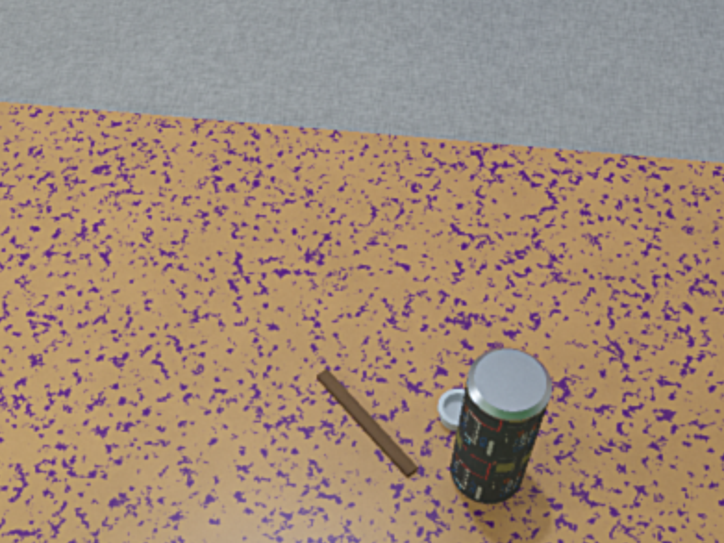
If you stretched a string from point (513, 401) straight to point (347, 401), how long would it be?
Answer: 0.18 m
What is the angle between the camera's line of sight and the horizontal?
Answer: 54°
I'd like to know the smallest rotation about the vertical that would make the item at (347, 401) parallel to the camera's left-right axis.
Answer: 51°
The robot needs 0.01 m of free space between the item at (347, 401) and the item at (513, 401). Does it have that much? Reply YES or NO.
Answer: YES
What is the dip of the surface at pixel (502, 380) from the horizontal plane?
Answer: 0°
